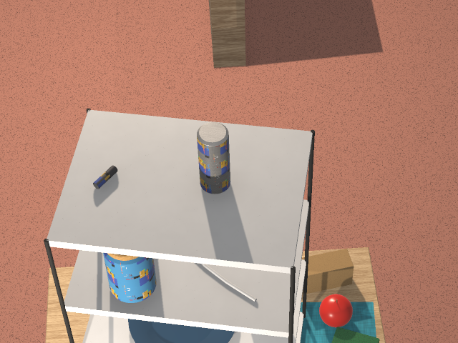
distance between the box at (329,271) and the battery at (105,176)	0.72 meters
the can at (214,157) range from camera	1.84 meters
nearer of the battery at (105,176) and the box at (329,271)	the battery
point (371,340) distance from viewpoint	2.40 meters
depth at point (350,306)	2.43 meters
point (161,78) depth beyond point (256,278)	2.05 meters
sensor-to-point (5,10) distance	4.37 meters
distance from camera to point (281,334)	1.98 meters
